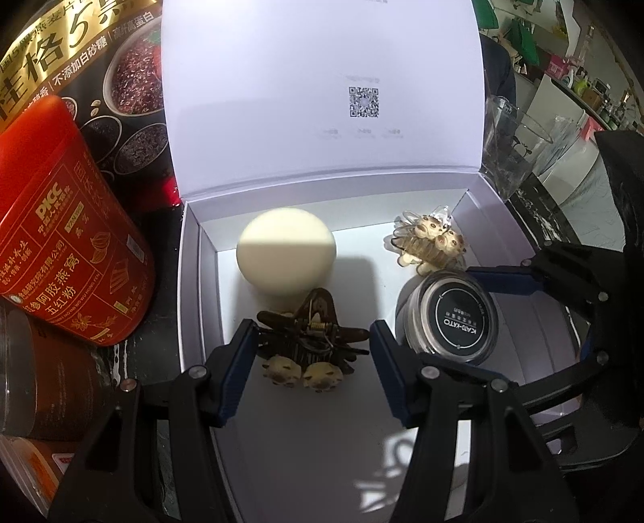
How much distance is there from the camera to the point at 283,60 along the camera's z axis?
100mm

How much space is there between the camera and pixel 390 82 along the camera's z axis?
0.117 meters

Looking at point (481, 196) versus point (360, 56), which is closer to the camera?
point (360, 56)

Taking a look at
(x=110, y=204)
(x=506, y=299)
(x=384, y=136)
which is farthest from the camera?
(x=506, y=299)

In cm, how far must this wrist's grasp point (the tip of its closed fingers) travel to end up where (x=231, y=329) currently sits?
5.6

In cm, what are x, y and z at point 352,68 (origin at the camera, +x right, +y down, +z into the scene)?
(2.2, -10.7, 10.9)

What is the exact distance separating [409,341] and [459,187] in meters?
0.135

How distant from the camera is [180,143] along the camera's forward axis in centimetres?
11.0

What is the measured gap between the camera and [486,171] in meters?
0.207

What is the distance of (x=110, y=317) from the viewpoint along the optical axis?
4.29 inches

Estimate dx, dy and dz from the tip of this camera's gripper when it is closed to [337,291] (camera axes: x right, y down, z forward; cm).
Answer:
(1.5, -1.2, 3.3)

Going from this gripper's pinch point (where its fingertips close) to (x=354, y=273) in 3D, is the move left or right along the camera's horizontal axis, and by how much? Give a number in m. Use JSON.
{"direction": "right", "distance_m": 0.028}

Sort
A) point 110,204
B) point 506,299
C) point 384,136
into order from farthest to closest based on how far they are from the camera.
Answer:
1. point 506,299
2. point 384,136
3. point 110,204

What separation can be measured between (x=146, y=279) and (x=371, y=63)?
0.199 meters

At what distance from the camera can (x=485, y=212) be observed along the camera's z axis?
0.551ft

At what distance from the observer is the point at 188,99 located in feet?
0.323

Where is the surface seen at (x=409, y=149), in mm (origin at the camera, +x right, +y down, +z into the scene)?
(63, -71, 143)

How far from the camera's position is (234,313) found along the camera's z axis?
0.497 ft

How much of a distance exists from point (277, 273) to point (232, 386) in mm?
56

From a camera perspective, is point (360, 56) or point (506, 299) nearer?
point (360, 56)

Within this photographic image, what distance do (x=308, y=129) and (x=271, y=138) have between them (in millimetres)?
21

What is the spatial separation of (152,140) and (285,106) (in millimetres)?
108

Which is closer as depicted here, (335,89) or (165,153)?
(335,89)

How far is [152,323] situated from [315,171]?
0.152 meters

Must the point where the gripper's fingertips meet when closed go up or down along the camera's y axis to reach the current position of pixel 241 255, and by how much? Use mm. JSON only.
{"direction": "up", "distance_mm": 36}

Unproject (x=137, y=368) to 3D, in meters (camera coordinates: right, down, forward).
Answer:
(-0.124, 0.077, 0.127)

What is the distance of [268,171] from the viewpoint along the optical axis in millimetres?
131
